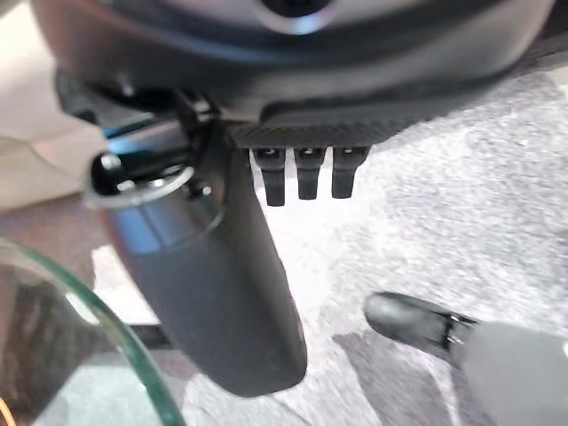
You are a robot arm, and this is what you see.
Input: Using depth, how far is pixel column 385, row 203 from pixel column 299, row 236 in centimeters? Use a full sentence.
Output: The vector from pixel column 385, row 203 to pixel column 299, row 236 has a length of 16.1 cm.
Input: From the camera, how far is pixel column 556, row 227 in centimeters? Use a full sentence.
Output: The camera is separated from pixel column 556, row 227 by 37.5 cm.
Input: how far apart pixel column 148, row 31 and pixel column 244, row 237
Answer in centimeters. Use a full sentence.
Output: The distance separating pixel column 148, row 31 and pixel column 244, row 237 is roughly 4.0 cm.
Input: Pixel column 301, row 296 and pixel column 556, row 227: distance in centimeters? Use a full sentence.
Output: The distance separating pixel column 301, row 296 and pixel column 556, row 227 is roughly 38.7 cm.
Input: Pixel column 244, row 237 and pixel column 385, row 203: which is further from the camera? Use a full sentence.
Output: Out of pixel column 244, row 237 and pixel column 385, row 203, the one further from the camera is pixel column 385, row 203.
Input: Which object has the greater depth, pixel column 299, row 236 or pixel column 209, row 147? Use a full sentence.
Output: Checking pixel column 299, row 236 against pixel column 209, row 147, the farther from the camera turns out to be pixel column 299, row 236.
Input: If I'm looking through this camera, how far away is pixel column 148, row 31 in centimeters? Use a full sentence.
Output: Measured from the camera, pixel column 148, row 31 is 4.1 cm away.
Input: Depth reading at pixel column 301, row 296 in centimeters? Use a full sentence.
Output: Seen from the camera, pixel column 301, row 296 lies at a depth of 45.5 cm.
